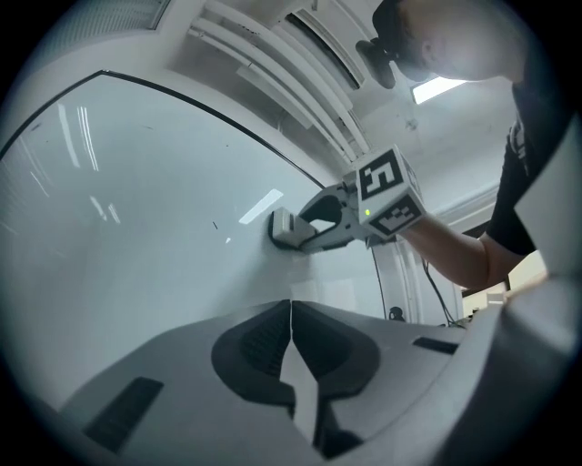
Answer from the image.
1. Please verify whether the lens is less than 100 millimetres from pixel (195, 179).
No
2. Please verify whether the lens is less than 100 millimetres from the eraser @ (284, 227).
No
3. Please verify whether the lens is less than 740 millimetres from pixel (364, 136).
No
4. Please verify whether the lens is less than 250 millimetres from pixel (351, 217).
Yes
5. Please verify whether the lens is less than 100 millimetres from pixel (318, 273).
No
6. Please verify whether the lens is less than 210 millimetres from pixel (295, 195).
No
